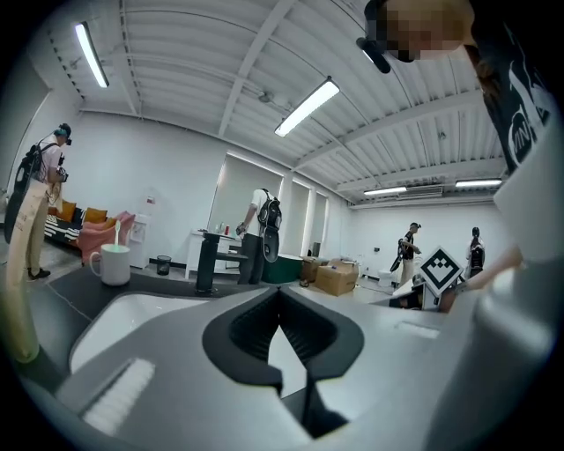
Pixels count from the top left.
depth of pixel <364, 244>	449.0 cm
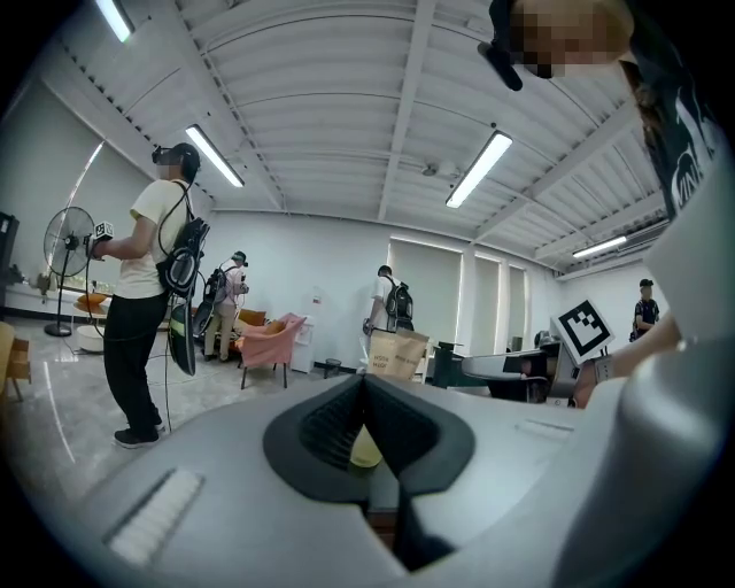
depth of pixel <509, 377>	15.6 cm
